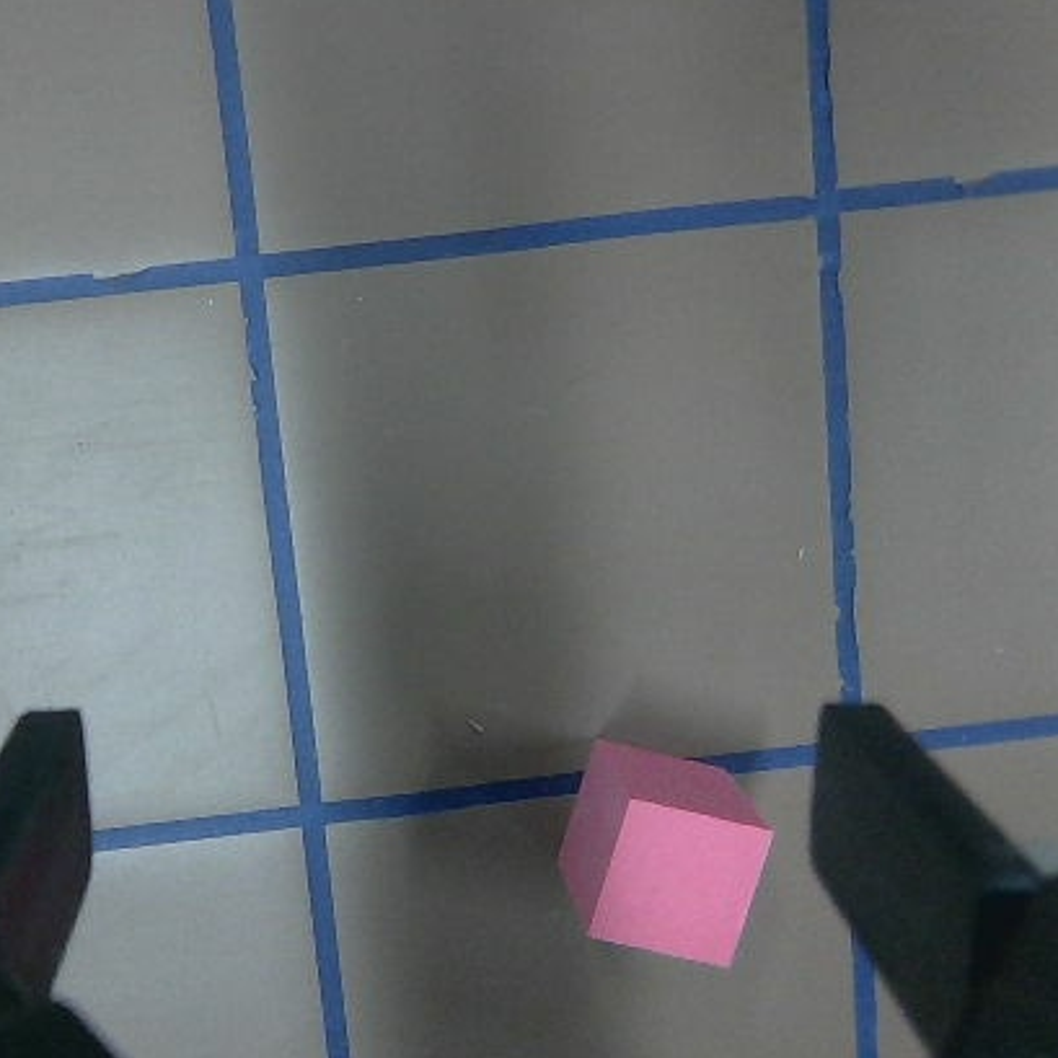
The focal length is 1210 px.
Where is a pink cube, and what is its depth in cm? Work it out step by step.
Location: (666, 844)
Edges: (568, 831), (759, 878)
Size in the image = sqrt((759 - 568)**2 + (878 - 831)**2) = 197 px
Physical size ~ 7.9 cm
Distance = focal length * physical size / size in the image = 1210 * 7.9 / 197 = 48.5 cm
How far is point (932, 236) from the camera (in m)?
0.503
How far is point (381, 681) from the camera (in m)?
0.521
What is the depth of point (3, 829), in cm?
11.6
